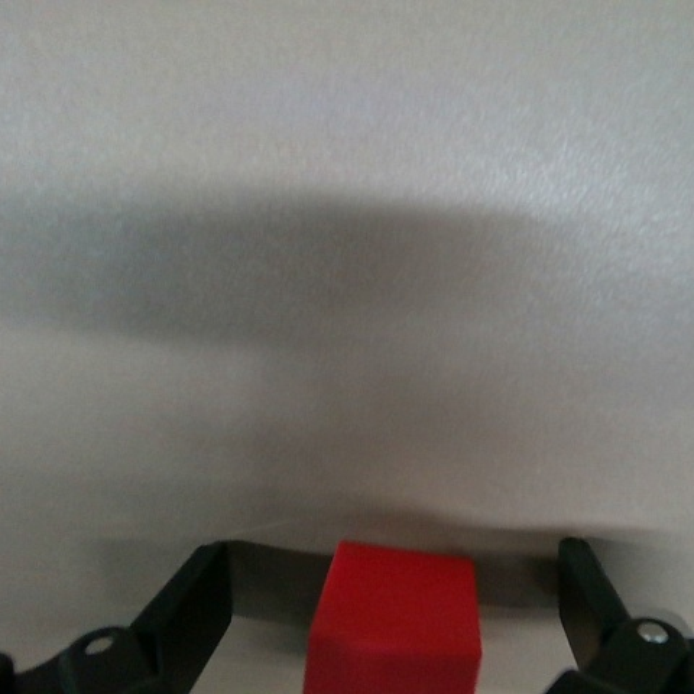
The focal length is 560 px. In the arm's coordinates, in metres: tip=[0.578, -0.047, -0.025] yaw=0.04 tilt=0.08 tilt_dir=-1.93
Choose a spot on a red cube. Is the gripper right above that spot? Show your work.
Red cube: at (396, 615)
Spot straight below the gripper: (394, 552)
Error right in the image ≈ 0.004 m
Error up in the image ≈ 0.012 m (measured in the arm's xy plane; from this camera angle, the point appears below the landing spot)
Image right, in the arm's axes = (cos(yaw), sin(yaw)) = (cos(0.04), sin(0.04)) = (0.999, 0.040)
Image up, in the arm's axes = (-sin(yaw), cos(yaw)) = (-0.040, 0.999)
Move = error right × image right + error up × image up = 0.004 × (0.999, 0.040) + 0.012 × (-0.040, 0.999) = (0.004, 0.012) m
Target = tip + move = (0.578, -0.047) + (0.004, 0.012) = (0.582, -0.035) m
Distance to move = √(0.004² + 0.012²) = 0.013 m
Lined up (within 0.02 m)? 0.013 < 0.02, so yes
